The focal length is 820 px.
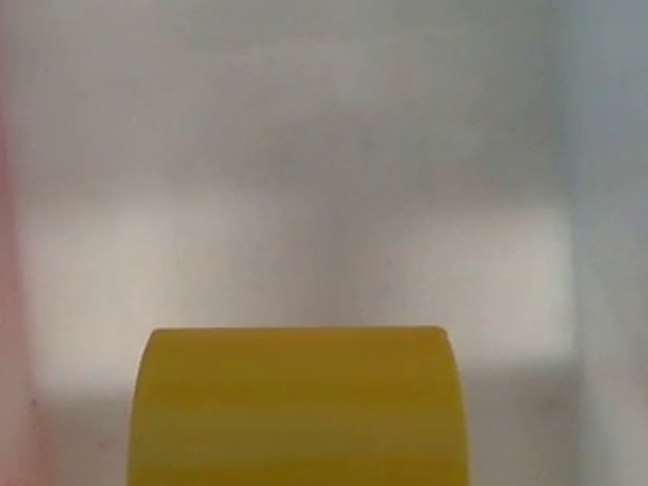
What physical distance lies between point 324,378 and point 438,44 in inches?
3.24

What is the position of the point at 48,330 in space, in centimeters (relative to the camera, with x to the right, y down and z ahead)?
(-5.1, 1.6, 14.8)

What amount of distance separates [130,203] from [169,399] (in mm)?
76

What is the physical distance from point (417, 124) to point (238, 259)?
0.040 meters

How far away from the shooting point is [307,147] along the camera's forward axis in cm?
14.4

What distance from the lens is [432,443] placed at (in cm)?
7.4

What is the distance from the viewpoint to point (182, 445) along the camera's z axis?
73 mm

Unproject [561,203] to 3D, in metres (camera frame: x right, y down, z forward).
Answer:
(0.041, -0.007, 0.143)

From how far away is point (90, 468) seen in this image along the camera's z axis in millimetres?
150

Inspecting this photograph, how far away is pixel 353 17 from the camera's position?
0.468 ft

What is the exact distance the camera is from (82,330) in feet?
0.486

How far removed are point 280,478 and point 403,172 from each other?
0.081m

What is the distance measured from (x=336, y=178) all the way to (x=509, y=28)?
0.127 ft

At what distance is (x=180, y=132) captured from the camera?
145mm

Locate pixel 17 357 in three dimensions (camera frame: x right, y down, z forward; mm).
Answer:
(-54, 20, 140)

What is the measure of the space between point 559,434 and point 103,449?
8.4 centimetres

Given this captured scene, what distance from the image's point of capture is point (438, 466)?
74 millimetres

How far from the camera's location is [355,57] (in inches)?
5.63
